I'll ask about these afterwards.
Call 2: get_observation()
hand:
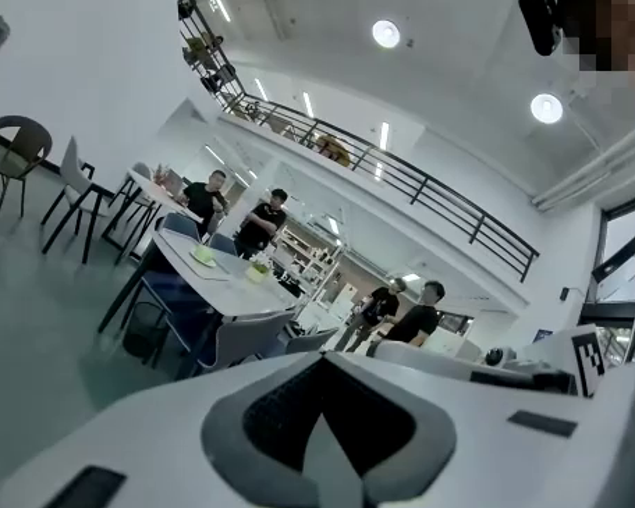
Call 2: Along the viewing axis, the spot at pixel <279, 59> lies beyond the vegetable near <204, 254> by 10.4 ft.
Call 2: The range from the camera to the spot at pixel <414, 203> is 11.4 ft.
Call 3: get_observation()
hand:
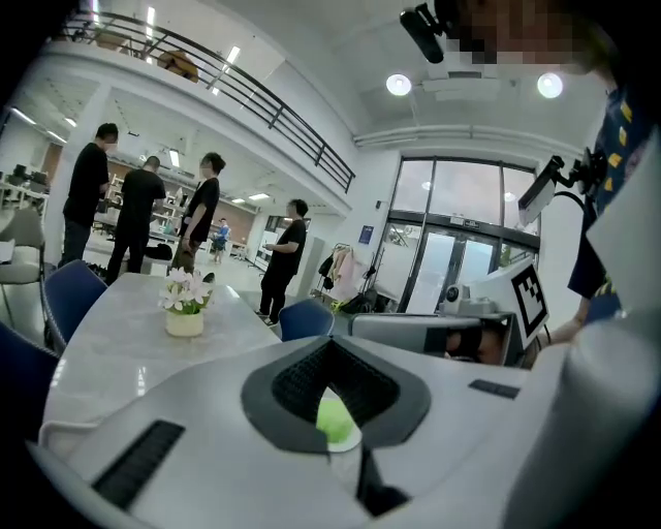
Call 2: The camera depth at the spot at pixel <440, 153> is 12.1 ft.
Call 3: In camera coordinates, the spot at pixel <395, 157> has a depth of 11.3 ft.
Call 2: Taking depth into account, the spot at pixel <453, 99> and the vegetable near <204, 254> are 14.4 ft apart.
